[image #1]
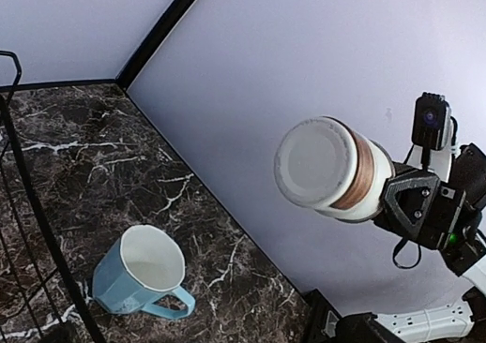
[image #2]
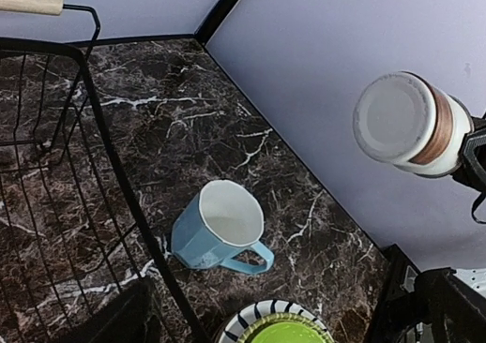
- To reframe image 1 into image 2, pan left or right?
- left
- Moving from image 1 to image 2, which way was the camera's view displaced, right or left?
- left
